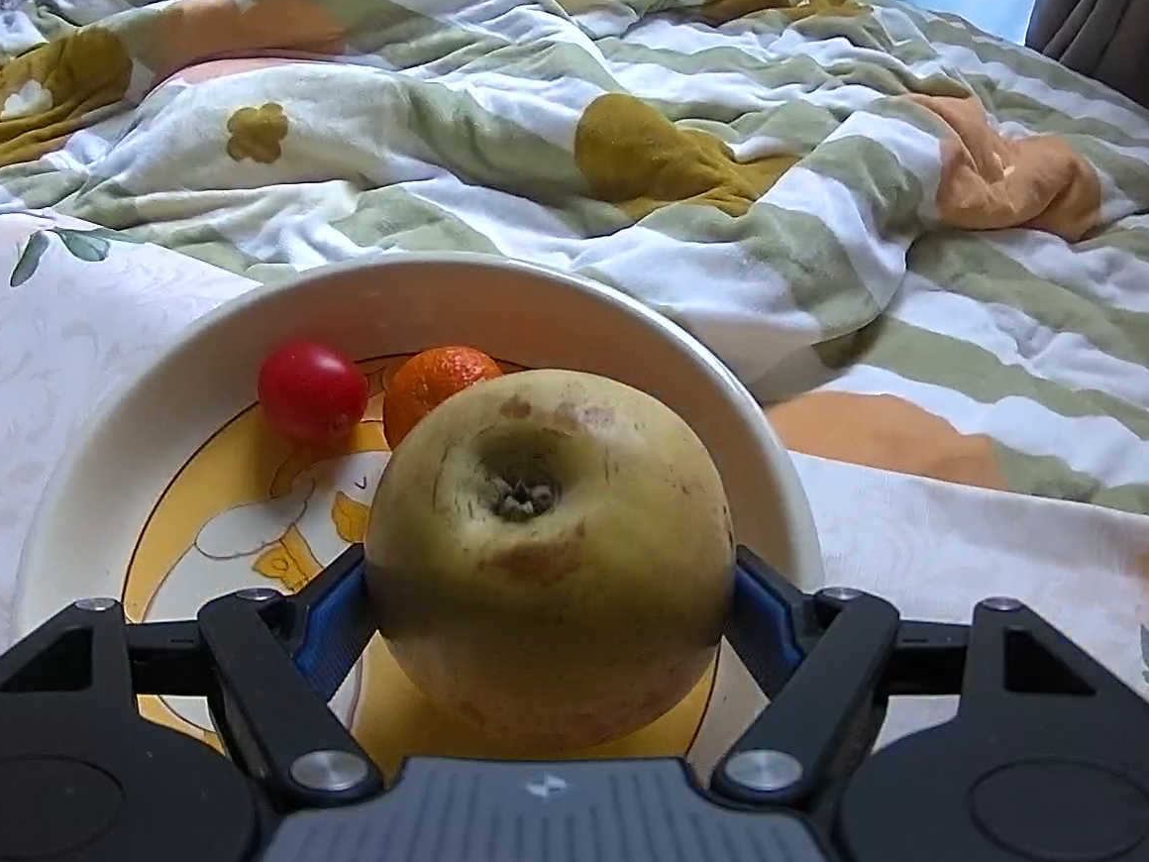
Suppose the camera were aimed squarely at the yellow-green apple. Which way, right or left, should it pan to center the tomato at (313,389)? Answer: left
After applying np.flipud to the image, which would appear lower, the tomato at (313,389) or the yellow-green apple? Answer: the tomato
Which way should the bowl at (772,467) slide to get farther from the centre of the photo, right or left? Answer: right
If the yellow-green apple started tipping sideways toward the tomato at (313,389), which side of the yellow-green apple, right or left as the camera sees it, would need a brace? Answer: left
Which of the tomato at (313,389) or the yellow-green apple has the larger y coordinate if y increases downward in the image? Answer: the yellow-green apple
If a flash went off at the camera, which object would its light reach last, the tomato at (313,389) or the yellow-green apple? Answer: the tomato
